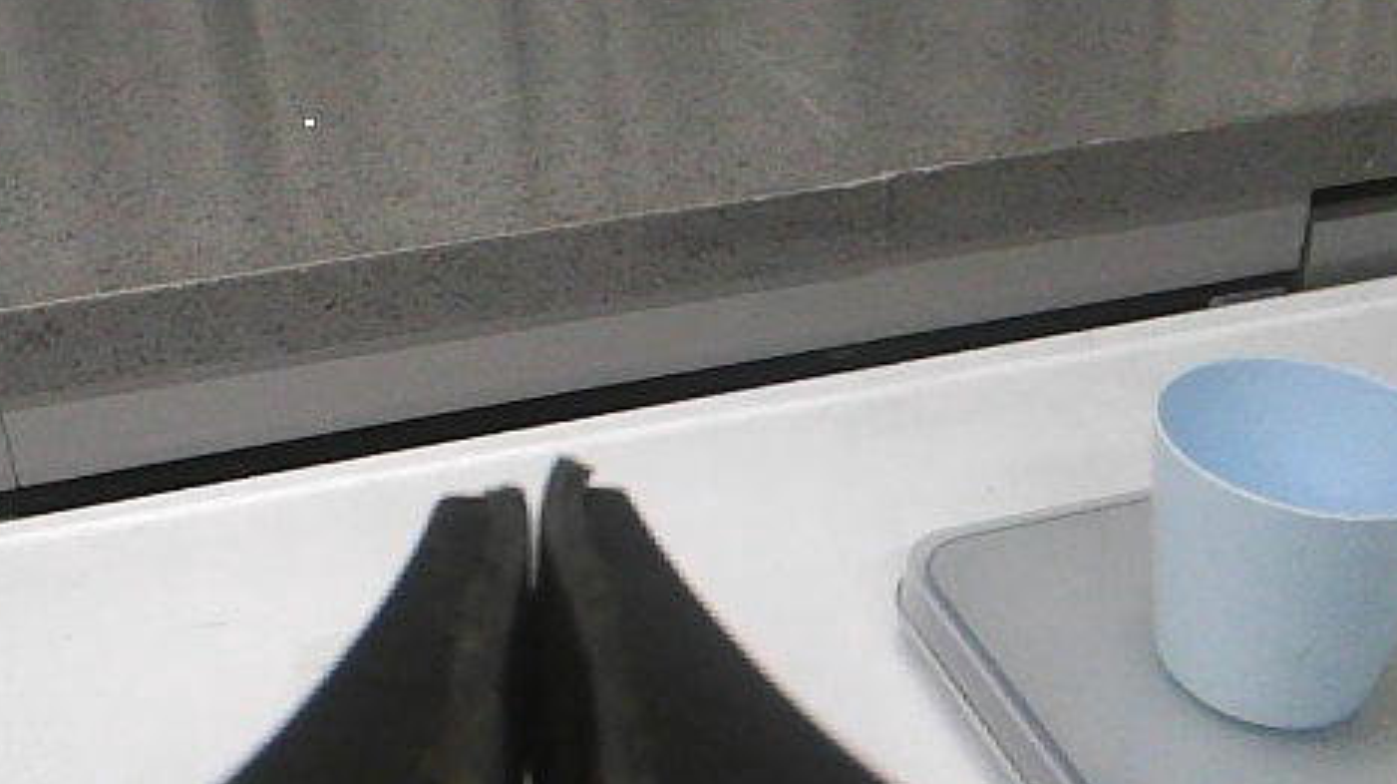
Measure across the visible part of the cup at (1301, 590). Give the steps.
Actual size ≈ 10.2 cm
Edges: (1292, 732), (1316, 362)
Size in the image = sqrt((1316 - 1292)^2 + (732 - 362)^2) = 371 px
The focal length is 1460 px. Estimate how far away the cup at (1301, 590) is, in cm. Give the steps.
Depth = focal length * actual size / size in the image = 1460 * 10.2 / 371 = 40.1 cm
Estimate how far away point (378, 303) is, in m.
0.594
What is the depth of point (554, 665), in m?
0.103
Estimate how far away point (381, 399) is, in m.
0.621
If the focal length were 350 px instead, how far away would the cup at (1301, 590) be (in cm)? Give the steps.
Depth = focal length * actual size / size in the image = 350 * 10.2 / 371 = 9.6 cm
